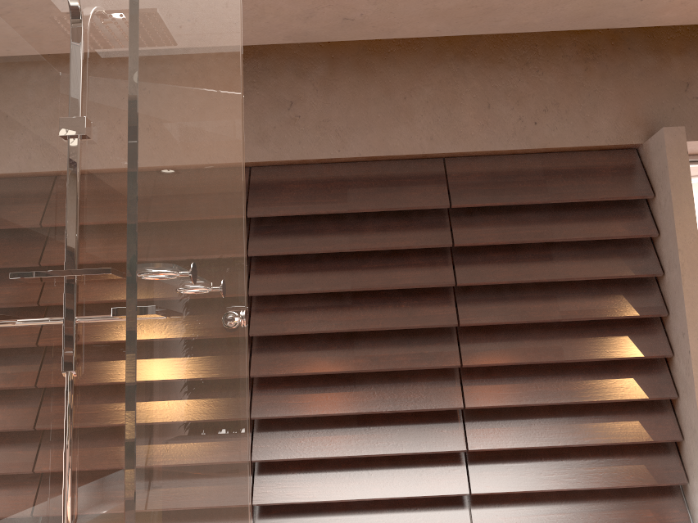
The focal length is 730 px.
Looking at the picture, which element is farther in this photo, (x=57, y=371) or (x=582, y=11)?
(x=582, y=11)

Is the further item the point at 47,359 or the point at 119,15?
the point at 119,15

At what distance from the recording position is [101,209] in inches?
76.6

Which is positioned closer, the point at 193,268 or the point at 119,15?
the point at 193,268

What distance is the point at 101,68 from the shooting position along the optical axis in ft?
6.57

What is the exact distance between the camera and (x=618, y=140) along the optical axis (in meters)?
3.56

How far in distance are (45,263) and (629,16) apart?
107 inches

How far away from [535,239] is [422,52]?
1112 millimetres

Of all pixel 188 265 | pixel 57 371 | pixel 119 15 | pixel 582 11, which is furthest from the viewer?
pixel 582 11

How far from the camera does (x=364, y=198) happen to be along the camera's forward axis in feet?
11.5

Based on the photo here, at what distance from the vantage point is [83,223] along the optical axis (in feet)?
6.37

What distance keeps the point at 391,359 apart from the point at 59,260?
5.93 ft

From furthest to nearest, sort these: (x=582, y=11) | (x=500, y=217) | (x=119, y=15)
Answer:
(x=500, y=217)
(x=582, y=11)
(x=119, y=15)

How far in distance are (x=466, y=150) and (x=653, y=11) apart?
41.3 inches

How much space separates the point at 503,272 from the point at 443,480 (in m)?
1.00

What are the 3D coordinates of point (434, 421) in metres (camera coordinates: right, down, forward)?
(0.40, 0.74, 3.39)

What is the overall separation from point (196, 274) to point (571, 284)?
8.28 ft

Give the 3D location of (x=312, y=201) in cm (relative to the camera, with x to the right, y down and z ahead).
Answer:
(-18, -29, 352)

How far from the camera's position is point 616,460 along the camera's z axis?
3.33 metres

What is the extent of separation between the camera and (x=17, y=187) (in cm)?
196

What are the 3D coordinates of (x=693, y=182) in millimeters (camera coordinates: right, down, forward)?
(1834, -418, 3806)

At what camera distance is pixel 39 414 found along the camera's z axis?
1875mm

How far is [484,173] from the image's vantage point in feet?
11.8
